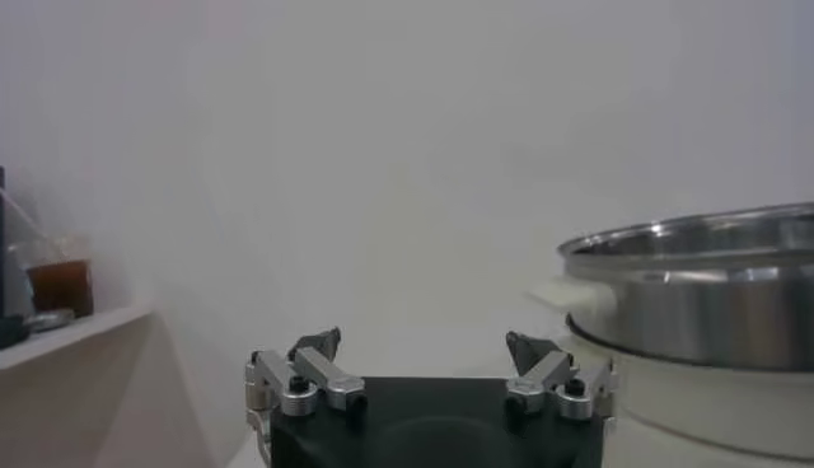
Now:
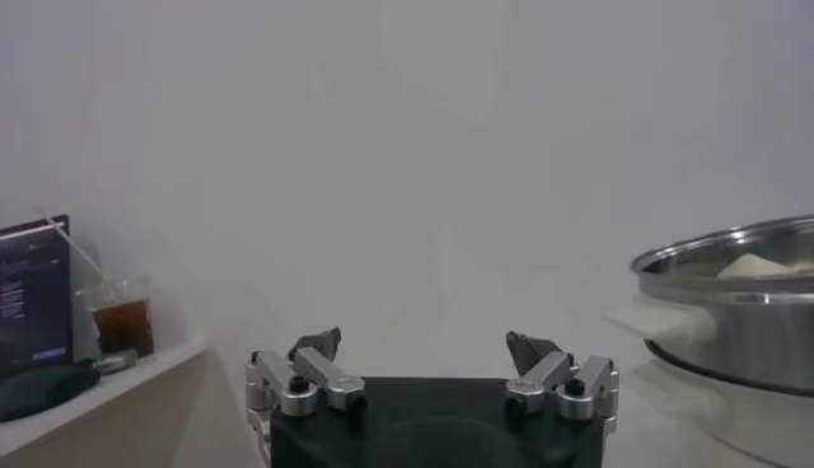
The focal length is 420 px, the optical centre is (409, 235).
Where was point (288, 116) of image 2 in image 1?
[246, 83]
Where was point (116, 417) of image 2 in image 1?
[49, 379]
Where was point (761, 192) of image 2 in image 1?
[690, 193]
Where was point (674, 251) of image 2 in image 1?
[600, 239]
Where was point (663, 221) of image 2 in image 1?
[602, 214]
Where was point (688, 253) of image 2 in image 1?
[613, 242]
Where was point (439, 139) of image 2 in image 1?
[396, 119]
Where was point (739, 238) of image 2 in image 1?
[658, 231]
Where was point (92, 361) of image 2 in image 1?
[22, 318]
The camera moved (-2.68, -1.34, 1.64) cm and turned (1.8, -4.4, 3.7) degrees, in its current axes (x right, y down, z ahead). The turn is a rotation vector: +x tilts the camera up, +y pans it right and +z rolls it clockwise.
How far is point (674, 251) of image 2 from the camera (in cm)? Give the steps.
Match in image 1: (600, 239)
Lens distortion: small
Corrected for the turn = (600, 239) rotated by (-1.8, 4.4, -3.7) degrees = (641, 239)
Disparity in x = 641 - 674 = -33 px
Pixels from centre = 641 - 409 = 232 px
Depth = (focal length × move right - pixels from centre × move ahead) / disparity = (420 × (-2.68) - 232 × 1.64) / (-33) = (-1125.6 - 380.48) / (-33) = -1506.08 / (-33) = 45.6 cm
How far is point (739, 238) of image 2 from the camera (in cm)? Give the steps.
Match in image 1: (658, 231)
Lens distortion: small
Corrected for the turn = (658, 231) rotated by (-1.8, 4.4, -3.7) degrees = (703, 226)
Disparity in x = 703 - 739 = -36 px
Pixels from centre = 703 - 409 = 294 px
Depth = (focal length × move right - pixels from centre × move ahead) / disparity = (420 × (-2.68) - 294 × 1.64) / (-36) = (-1125.6 - 482.16) / (-36) = -1607.76 / (-36) = 44.7 cm
